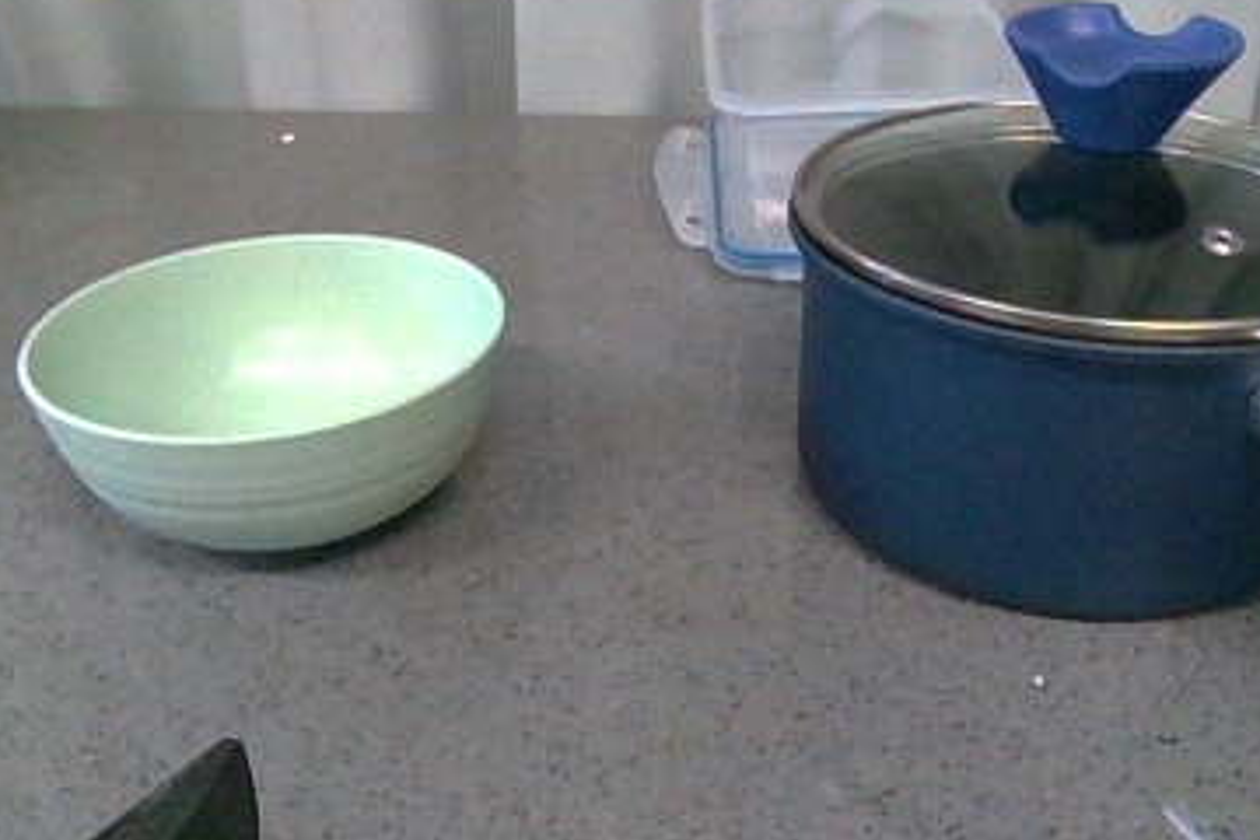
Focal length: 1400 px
1. The green bowl at pixel (260, 393): how wide?
4.8 inches
2. Between the green bowl at pixel (260, 393) and the navy lidded pot at pixel (1090, 400), what's closest to the camera?
the navy lidded pot
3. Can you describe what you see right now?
I see a speckled grey countertop with a light green bowl on the left, a blue pot with a glass lid on the right, and clear plastic containers behind the pot.
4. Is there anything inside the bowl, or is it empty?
The bowl is empty.
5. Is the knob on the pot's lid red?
No, the knob on the pot's lid is blue.
6. Could you work out the distance between the green bowl at pixel (260, 393) and the navy lidded pot at pixel (1090, 400)?
10.2 inches
